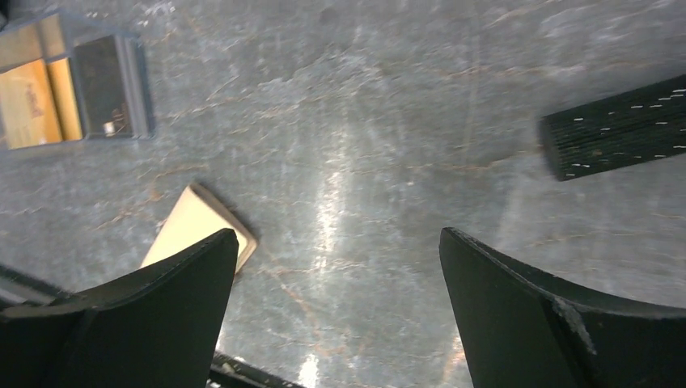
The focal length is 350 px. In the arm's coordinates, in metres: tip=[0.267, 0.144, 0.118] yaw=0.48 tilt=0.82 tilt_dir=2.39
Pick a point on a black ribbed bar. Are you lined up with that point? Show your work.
Black ribbed bar: at (619, 135)
Where the gripper would land if it went straight down: (390, 201)
Gap right in the picture ~ 0.124 m
Gap up in the picture ~ 0.045 m
Picture right, in the arm's axes = (cos(yaw), sin(yaw)) = (cos(0.48), sin(0.48)) = (0.887, 0.462)
Picture up, in the arm's axes = (-sin(yaw), cos(yaw)) = (-0.462, 0.887)
Move = gap right * picture right + gap up * picture up = 0.124 * (0.887, 0.462) + 0.045 * (-0.462, 0.887) = (0.089, 0.097) m
Goal = tip + move = (0.267, 0.144) + (0.089, 0.097) = (0.356, 0.241) m
Length of the move = sqrt(0.089**2 + 0.097**2) = 0.132 m
Lined up (within 0.02 m)? 0.132 >= 0.02, so no
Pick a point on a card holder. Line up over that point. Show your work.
Card holder: at (197, 221)
Where the gripper would land if it went straight down: (390, 201)
Gap right in the picture ~ -0.158 m
Gap up in the picture ~ -0.022 m
Picture right, in the arm's axes = (cos(yaw), sin(yaw)) = (cos(0.48), sin(0.48)) = (0.887, 0.462)
Picture up, in the arm's axes = (-sin(yaw), cos(yaw)) = (-0.462, 0.887)
Move = gap right * picture right + gap up * picture up = -0.158 * (0.887, 0.462) + (-0.022) * (-0.462, 0.887) = (-0.130, -0.093) m
Goal = tip + move = (0.267, 0.144) + (-0.130, -0.093) = (0.137, 0.051) m
Length of the move = sqrt((-0.130)**2 + (-0.093)**2) = 0.160 m
Lined up already (within 0.02 m)? 0.160 >= 0.02, so no
